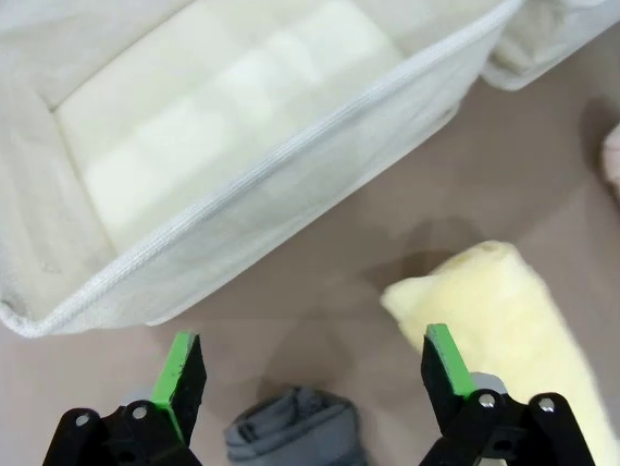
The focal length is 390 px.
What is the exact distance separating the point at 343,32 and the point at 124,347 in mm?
289

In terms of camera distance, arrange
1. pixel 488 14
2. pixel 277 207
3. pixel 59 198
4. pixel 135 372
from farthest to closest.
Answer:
1. pixel 135 372
2. pixel 59 198
3. pixel 277 207
4. pixel 488 14

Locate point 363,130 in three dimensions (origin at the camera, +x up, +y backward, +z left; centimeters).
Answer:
(4.2, -15.8, -2.2)

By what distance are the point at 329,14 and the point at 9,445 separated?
476 millimetres

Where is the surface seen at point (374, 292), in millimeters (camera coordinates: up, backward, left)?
(-39, -258, -43)

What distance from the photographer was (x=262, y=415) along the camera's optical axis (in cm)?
20.6

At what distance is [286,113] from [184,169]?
3.26 inches

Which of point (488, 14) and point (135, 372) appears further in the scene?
point (135, 372)

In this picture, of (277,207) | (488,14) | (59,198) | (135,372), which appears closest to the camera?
(488,14)

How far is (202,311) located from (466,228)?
0.19 meters

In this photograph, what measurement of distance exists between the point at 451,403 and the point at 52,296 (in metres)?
0.18

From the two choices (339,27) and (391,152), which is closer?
(391,152)

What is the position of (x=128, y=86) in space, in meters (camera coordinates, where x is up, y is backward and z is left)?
(0.118, -0.281, 0.146)

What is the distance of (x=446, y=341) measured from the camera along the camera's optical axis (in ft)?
0.40

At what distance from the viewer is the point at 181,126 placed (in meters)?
0.27

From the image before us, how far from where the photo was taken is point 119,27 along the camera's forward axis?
0.26 metres

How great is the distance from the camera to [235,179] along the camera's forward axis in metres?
0.13

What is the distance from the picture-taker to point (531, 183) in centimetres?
26.1

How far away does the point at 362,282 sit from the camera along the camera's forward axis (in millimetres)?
259

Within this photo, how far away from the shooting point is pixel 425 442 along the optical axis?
0.804ft

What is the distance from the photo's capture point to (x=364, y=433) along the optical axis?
24.7 cm

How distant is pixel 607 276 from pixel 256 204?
10.95 inches

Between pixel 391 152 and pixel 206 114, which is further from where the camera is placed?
pixel 206 114
